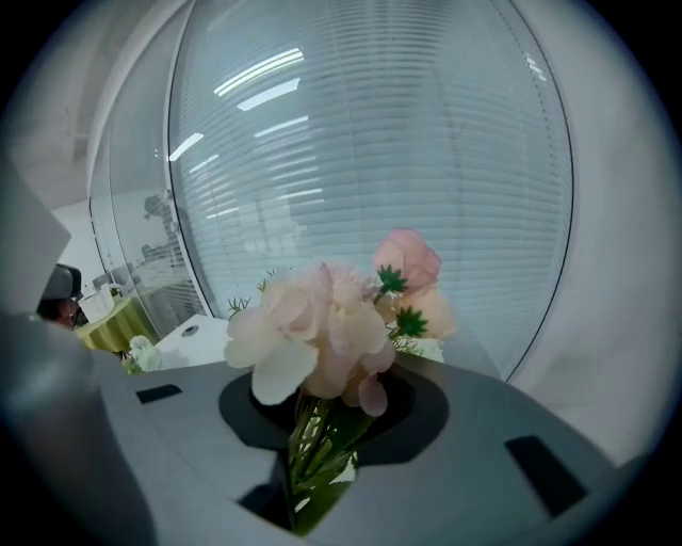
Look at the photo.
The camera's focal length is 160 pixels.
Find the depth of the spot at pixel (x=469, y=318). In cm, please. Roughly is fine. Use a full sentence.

The distance between the lens and the spot at pixel (x=469, y=318) is 32 cm.

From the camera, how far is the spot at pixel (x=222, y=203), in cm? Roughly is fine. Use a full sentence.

The spot at pixel (x=222, y=203) appears at a camera distance of 33 cm.

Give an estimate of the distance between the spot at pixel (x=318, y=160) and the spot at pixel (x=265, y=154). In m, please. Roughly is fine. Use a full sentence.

The estimated distance from the spot at pixel (x=265, y=154) to the spot at pixel (x=318, y=160) is 0.12 m.

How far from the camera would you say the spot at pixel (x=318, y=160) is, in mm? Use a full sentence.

The spot at pixel (x=318, y=160) has a depth from the camera of 265 mm.

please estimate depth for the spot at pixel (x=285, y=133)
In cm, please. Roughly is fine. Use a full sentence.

In this image, the depth of the spot at pixel (x=285, y=133) is roughly 25 cm.

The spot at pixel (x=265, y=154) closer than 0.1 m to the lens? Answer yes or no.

no

